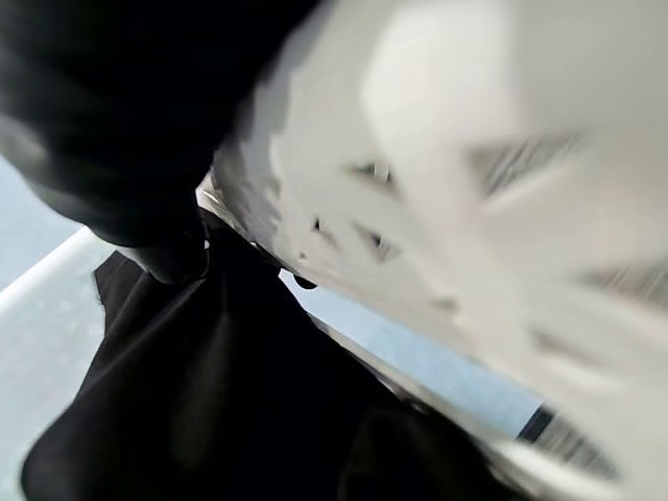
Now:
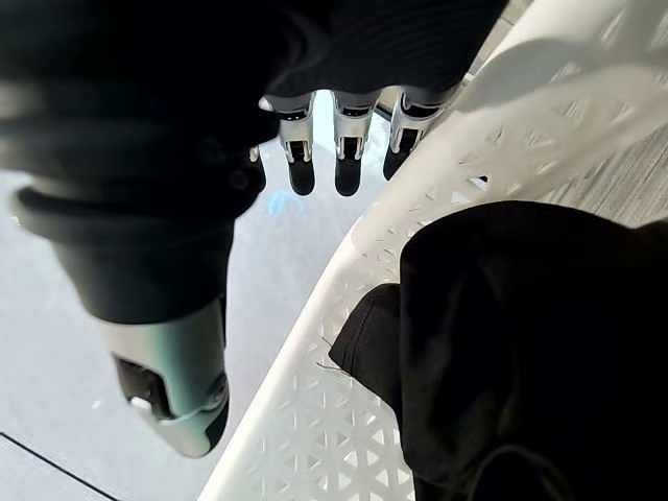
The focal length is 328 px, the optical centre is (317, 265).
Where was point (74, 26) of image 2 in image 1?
on the gripper
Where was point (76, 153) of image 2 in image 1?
on the gripper
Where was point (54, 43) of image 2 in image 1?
on the gripper
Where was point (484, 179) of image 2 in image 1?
moved
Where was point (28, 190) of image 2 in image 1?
on the gripper
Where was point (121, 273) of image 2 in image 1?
on the gripper
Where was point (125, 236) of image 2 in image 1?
on the gripper
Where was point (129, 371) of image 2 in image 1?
on the gripper
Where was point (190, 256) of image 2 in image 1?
on the gripper
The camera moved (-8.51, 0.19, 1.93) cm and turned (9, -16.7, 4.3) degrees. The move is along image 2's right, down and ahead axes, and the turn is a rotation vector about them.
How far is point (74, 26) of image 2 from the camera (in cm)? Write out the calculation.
Match in image 1: it moves with the camera, so can't triangulate
Depth: about 3.8 cm
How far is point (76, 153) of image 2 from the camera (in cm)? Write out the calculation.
Match in image 1: it moves with the camera, so can't triangulate
Depth: about 4.4 cm
